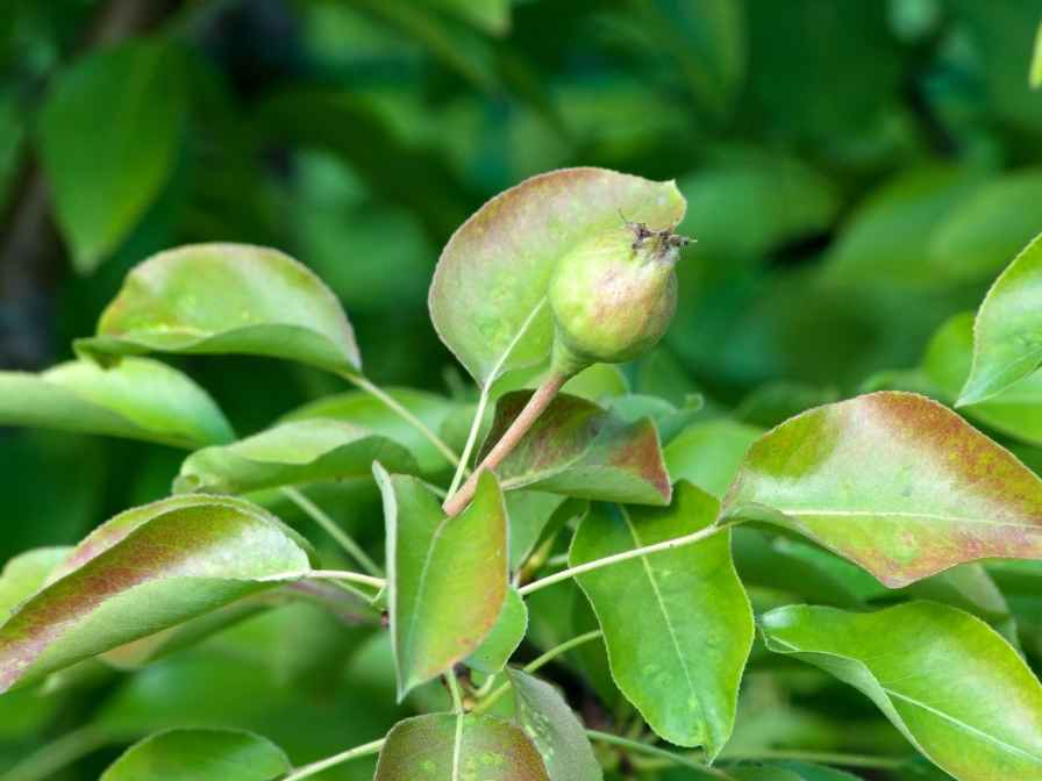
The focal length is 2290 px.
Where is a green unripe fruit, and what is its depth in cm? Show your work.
Pixel: (614, 295)
Endpoints: (558, 371), (666, 229)
Size in pixels = sqrt((666 - 558)^2 + (371 - 229)^2) = 178 px
Physical size: about 3.0 cm
Depth = focal length * physical size / size in pixels = 2290 * 3.0 / 178 = 38.6 cm
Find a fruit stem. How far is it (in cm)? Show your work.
Pixel: (507, 441)
Endpoints: (448, 515), (563, 373)
Size in pixels = sqrt((563 - 448)^2 + (515 - 373)^2) = 183 px
Physical size: about 3.2 cm
Depth = focal length * physical size / size in pixels = 2290 * 3.2 / 183 = 40.0 cm
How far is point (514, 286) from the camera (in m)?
0.426
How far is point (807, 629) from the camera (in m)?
0.408
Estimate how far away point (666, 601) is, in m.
0.409
